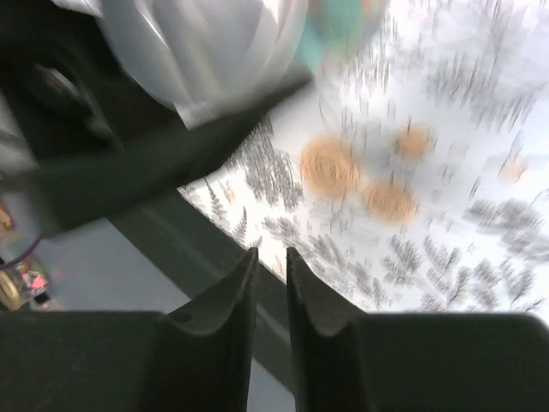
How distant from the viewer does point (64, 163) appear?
0.360 ft

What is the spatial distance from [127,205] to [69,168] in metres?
0.023

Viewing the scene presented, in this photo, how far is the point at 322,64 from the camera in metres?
0.189

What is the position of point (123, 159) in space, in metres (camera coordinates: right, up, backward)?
(-0.055, 0.018, -0.122)

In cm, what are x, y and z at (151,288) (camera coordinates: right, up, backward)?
(-15.2, -9.7, -41.4)

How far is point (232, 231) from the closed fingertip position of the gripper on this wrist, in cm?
14.3

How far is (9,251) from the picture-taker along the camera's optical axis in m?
0.714

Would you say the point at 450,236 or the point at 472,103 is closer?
the point at 472,103

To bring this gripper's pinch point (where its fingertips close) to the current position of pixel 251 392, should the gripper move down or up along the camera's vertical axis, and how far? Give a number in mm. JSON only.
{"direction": "down", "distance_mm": 190}

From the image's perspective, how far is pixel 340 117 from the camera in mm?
196

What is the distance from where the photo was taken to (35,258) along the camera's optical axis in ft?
2.069

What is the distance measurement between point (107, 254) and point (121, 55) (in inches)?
14.80

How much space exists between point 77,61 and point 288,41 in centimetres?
10.1

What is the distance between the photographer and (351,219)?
219mm

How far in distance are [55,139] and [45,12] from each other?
0.164 feet

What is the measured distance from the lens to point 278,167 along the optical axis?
234mm

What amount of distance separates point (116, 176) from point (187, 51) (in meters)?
0.050

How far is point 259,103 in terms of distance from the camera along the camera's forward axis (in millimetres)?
140

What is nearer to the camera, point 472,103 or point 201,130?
point 201,130

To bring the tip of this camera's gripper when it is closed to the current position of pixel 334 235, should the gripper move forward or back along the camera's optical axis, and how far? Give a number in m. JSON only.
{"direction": "forward", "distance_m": 0.083}

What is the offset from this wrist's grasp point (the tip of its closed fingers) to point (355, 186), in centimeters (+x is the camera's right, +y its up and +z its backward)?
(5.1, 3.3, -5.9)

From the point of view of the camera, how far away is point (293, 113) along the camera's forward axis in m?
0.211

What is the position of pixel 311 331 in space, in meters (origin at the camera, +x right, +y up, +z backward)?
(0.007, -0.024, -0.066)

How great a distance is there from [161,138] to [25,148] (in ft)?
0.164

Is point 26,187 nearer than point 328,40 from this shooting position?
Yes

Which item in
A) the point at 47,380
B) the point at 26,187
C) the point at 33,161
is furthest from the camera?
the point at 33,161

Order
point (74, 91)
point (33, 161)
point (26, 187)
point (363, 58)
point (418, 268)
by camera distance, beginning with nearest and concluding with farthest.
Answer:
point (26, 187)
point (33, 161)
point (74, 91)
point (363, 58)
point (418, 268)
